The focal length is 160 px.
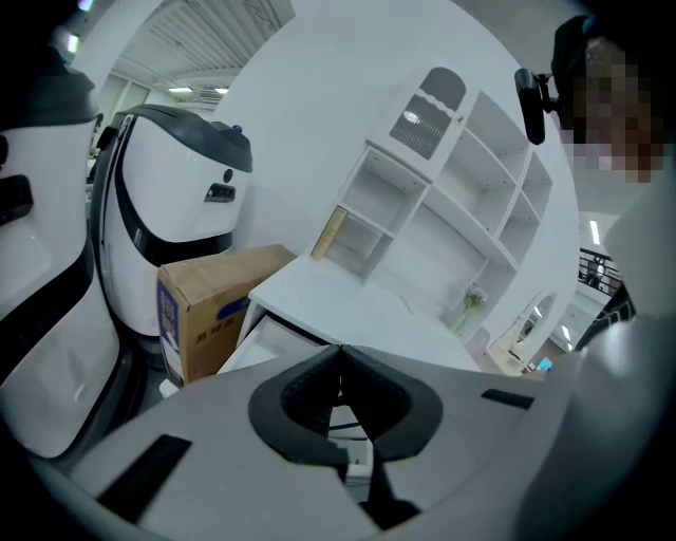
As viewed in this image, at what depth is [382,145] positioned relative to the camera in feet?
1.64

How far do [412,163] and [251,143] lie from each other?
37.62 inches

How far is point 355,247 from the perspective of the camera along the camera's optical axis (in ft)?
2.92

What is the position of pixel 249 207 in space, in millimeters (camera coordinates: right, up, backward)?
(-565, 392, -885)

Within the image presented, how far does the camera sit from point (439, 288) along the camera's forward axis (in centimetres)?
93.9

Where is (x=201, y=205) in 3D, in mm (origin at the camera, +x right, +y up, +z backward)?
(-494, 231, -440)

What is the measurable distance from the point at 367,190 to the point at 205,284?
0.82 meters

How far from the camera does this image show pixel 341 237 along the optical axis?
876mm

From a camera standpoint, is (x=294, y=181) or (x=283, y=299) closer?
(x=283, y=299)

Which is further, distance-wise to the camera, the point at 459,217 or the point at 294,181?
the point at 294,181

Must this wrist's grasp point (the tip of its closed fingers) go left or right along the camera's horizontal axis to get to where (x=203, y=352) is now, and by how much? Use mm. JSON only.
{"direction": "left", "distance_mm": 423}

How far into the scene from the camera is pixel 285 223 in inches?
35.66

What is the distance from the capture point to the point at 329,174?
2.685ft

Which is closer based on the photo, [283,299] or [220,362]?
[283,299]

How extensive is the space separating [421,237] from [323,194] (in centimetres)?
61.4

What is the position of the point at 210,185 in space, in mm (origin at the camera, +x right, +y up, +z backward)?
(-455, 299, -432)

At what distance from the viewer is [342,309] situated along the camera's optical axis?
17.85 inches

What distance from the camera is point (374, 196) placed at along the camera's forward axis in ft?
2.63

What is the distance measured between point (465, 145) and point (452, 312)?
3.249 ft

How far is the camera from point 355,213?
603mm

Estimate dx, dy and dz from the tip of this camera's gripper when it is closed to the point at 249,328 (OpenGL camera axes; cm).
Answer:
(-24.1, -9.7, -25.7)

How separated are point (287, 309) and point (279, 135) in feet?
3.37

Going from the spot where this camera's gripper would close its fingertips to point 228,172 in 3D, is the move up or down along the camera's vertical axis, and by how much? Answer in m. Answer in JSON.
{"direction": "up", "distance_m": 0.425}

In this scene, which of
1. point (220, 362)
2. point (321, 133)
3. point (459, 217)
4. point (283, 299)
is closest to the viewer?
point (283, 299)

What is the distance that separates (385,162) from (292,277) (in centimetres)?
57.6

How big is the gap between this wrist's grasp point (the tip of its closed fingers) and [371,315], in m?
0.42

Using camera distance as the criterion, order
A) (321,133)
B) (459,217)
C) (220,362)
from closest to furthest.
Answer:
(220,362), (459,217), (321,133)
